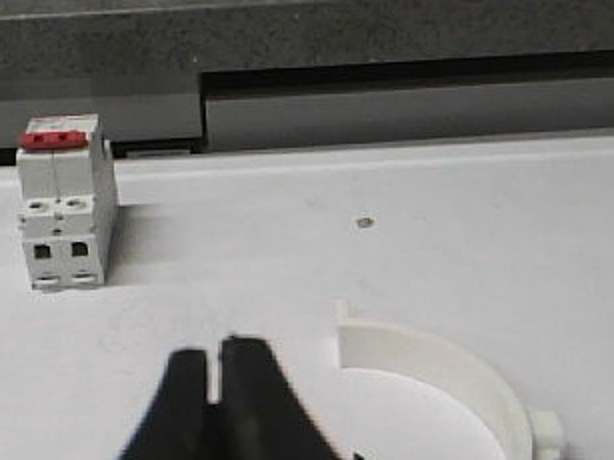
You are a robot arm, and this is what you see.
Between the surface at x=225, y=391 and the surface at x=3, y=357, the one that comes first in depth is the surface at x=225, y=391.
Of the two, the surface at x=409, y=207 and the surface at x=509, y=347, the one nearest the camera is the surface at x=509, y=347.
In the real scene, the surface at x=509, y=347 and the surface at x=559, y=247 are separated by 8.5 cm, point to point.
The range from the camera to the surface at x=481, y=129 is 59.7 cm.
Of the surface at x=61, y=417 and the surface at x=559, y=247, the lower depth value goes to the surface at x=61, y=417.
